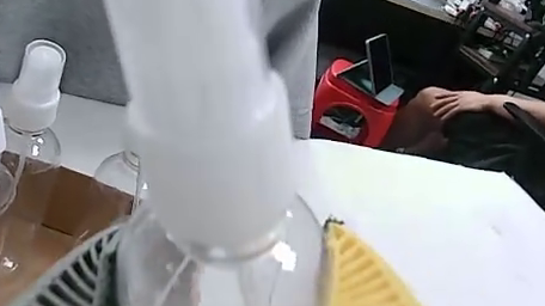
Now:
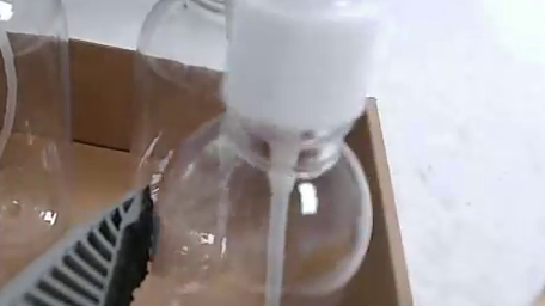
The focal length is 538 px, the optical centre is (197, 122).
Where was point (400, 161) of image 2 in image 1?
hidden
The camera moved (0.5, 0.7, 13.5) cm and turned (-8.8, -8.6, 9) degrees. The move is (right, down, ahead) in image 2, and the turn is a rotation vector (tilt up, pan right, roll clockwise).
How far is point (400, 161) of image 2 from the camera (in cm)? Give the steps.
In image 1: hidden, so can't triangulate
Estimated depth ≈ 25.9 cm
